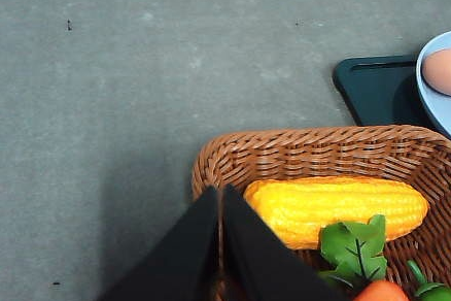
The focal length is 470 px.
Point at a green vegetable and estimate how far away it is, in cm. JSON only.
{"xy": [351, 244], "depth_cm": 29.4}
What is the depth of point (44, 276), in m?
0.308
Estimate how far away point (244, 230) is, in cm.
9.9
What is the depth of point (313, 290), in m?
0.077
